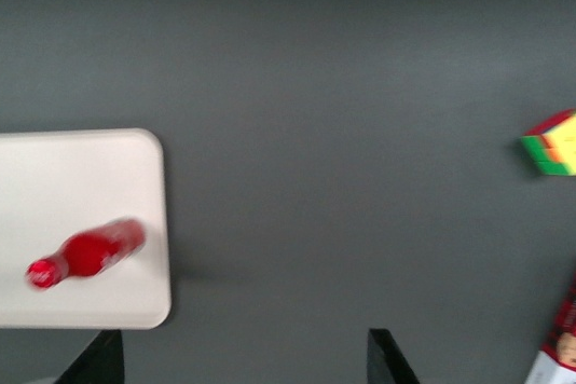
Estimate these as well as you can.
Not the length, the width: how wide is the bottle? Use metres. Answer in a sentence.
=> The physical width of the bottle comes out to 0.049 m.
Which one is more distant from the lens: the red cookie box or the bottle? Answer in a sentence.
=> From the camera's viewpoint, the farther of the red cookie box and the bottle is the red cookie box.
